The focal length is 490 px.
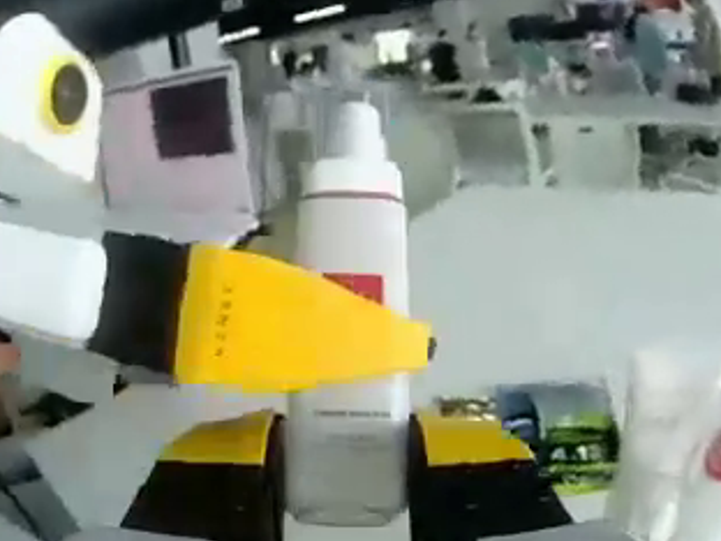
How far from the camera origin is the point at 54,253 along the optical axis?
0.289 feet

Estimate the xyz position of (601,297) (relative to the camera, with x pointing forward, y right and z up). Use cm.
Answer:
(64.1, 34.3, -4.7)

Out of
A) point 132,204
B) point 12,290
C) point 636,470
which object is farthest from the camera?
point 132,204

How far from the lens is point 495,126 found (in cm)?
200.0

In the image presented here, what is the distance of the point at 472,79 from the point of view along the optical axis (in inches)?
186.01

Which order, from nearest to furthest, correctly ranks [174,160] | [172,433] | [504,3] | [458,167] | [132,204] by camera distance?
[172,433] < [174,160] < [132,204] < [458,167] < [504,3]

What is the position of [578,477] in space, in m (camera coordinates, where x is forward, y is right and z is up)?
(0.367, 0.186, -0.184)

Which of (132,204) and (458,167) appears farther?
(458,167)

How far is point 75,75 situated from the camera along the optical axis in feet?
0.460

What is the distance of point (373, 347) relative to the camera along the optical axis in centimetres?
9.9

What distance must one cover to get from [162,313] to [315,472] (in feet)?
0.160

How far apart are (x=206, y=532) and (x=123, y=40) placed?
71.2 centimetres

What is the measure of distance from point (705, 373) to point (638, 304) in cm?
44.2

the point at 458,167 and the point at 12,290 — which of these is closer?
the point at 12,290

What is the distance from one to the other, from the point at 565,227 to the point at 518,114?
1147mm

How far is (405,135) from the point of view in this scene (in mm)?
2701

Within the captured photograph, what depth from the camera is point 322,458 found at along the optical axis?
0.105 meters

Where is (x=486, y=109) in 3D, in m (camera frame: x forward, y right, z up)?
(1.987, 0.550, 0.682)

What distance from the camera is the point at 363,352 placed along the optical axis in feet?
0.322

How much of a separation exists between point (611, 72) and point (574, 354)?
4.029m

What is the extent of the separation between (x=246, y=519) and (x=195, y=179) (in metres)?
0.721

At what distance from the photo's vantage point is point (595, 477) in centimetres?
36.1

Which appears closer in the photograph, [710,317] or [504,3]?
[710,317]
